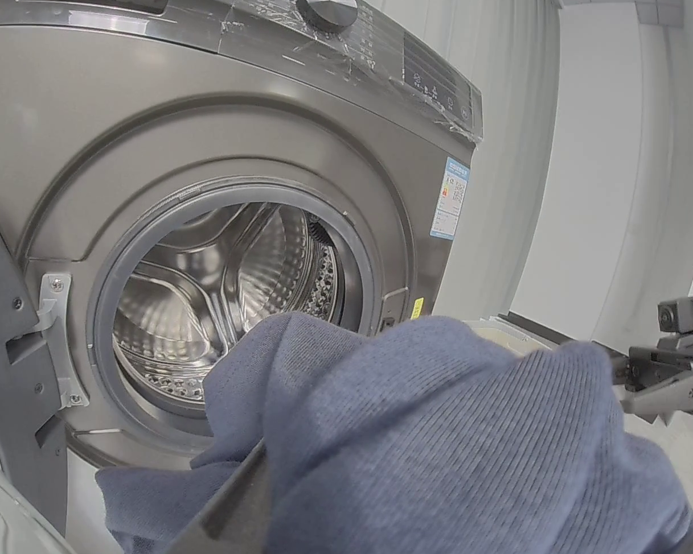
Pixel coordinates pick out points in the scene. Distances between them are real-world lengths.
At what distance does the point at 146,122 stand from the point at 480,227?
173.1 centimetres

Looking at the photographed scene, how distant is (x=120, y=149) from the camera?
0.170m

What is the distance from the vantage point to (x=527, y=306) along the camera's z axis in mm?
2238

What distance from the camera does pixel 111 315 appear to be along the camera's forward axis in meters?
0.199

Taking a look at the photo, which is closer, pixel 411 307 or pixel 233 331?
pixel 411 307

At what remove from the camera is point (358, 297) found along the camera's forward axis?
374 mm

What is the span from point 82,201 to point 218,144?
117 mm

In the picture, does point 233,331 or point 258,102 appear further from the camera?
point 233,331

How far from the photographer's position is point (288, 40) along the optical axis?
0.204 metres

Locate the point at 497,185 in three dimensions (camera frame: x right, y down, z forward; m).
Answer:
(0.891, -0.534, 1.610)

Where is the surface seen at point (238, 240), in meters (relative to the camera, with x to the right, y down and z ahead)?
(-0.201, -0.070, 0.528)

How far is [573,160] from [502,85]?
1055mm

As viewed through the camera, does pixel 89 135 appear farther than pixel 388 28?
No

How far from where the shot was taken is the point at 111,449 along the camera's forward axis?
0.226 meters

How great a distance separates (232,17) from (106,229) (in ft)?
0.632

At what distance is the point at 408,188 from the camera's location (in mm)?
349

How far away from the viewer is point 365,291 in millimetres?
365

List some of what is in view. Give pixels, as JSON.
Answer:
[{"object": "blue garment", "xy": [450, 478]}]
